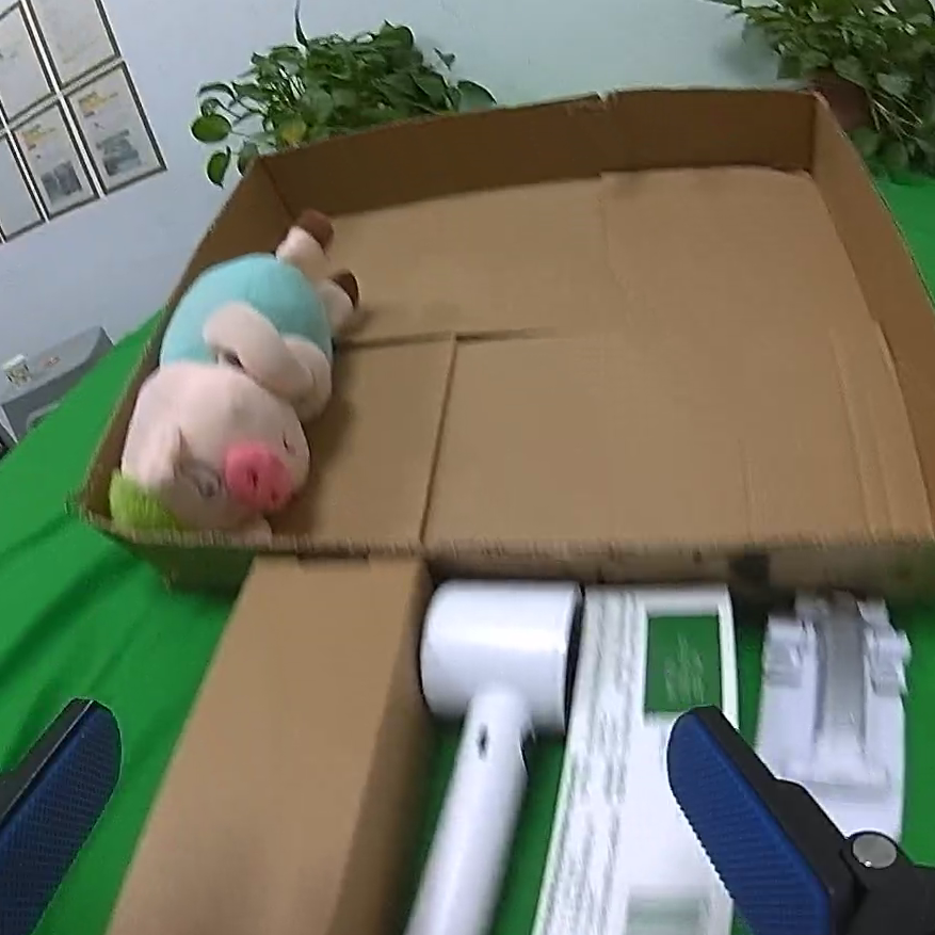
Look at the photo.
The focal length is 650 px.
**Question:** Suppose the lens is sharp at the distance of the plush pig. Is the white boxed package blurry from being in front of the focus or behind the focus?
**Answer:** in front of the focus

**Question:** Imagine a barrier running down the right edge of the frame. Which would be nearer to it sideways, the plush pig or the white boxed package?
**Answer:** the white boxed package

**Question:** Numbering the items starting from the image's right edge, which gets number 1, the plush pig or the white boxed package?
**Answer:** the white boxed package

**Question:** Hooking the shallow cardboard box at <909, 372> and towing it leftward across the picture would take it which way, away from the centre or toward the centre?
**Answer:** toward the centre

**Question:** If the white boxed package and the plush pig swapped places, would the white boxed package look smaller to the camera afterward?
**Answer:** yes

